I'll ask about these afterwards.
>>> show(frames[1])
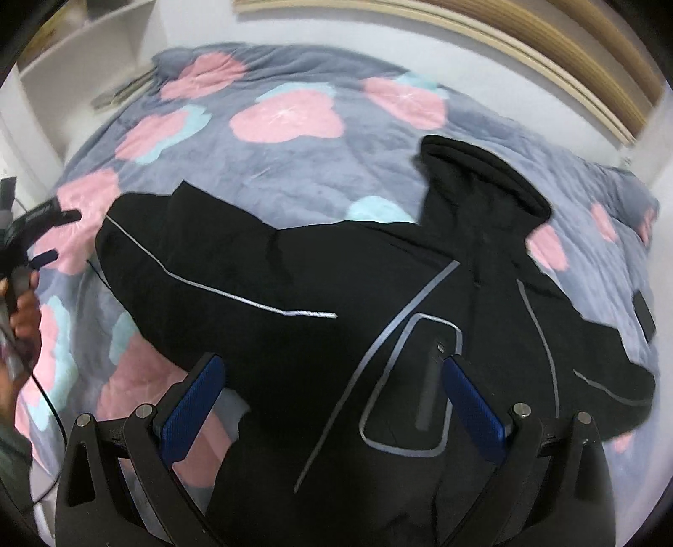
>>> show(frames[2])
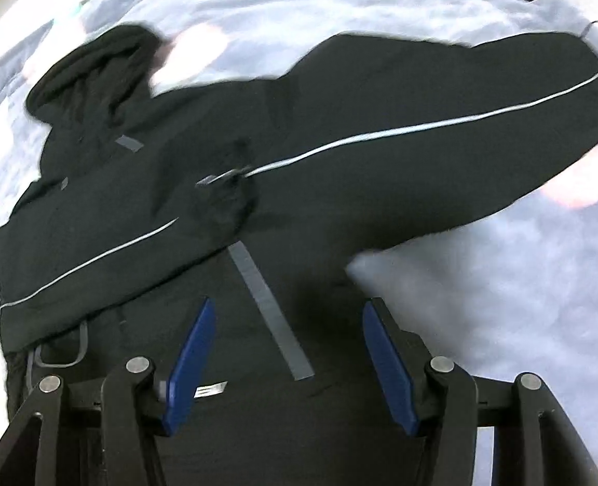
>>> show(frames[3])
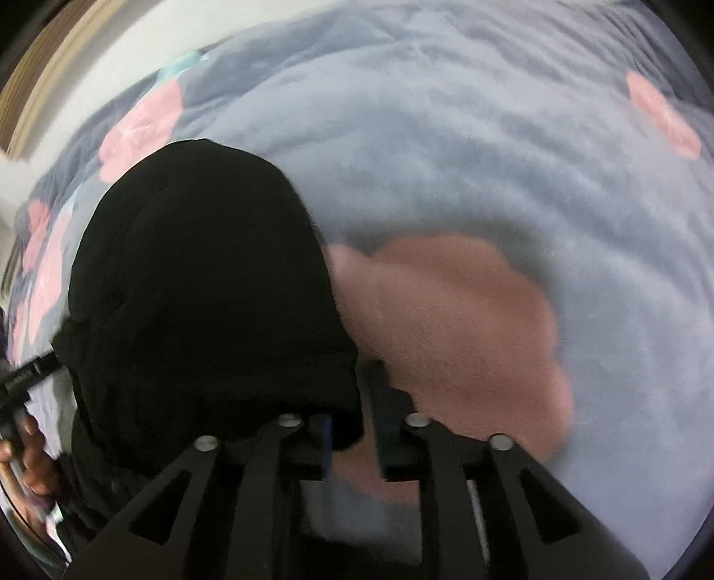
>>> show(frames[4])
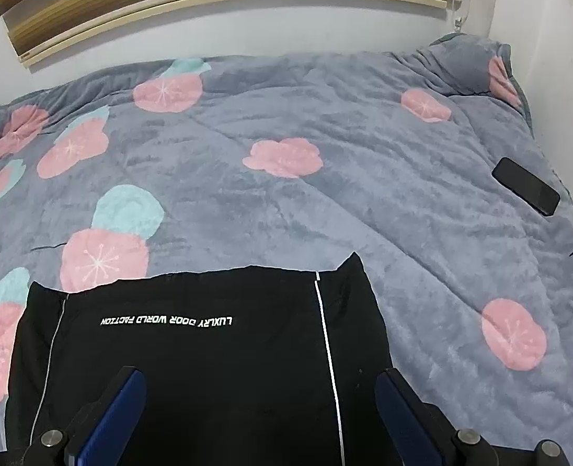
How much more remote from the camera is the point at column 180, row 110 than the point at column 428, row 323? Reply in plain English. Approximately 353 mm.
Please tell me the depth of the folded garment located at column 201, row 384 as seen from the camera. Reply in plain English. The camera is 313 mm from the folded garment located at column 201, row 384.
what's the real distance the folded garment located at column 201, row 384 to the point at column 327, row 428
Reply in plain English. It's about 143 mm.
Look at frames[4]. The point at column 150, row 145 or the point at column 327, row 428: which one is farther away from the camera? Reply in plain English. The more distant is the point at column 150, row 145.
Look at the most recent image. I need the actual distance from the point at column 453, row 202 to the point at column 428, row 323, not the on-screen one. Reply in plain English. Roughly 247 mm.
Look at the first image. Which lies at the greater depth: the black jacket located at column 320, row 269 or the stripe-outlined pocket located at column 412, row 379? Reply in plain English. The black jacket is the farther one.
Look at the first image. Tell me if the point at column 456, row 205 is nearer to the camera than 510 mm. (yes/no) Yes
